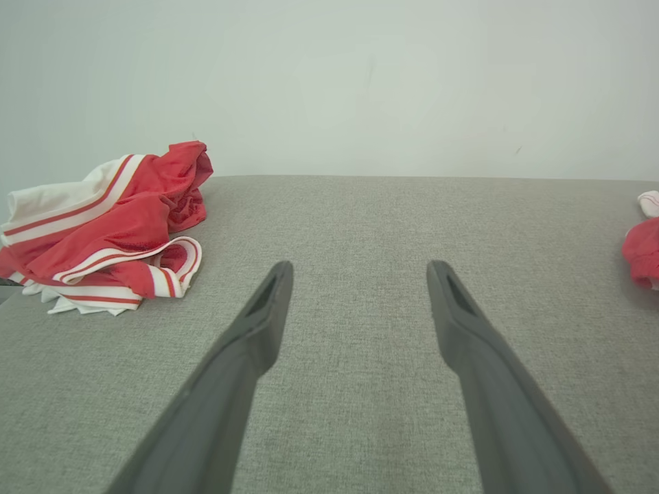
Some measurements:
| pixel 330,79 depth from viewpoint | 57.3 cm. |
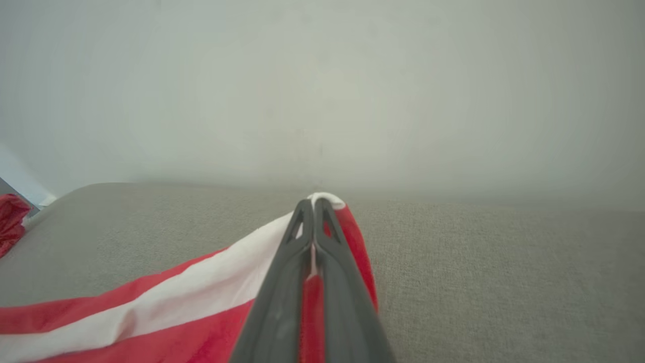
| pixel 133,173 depth from viewpoint | 64.5 cm. |
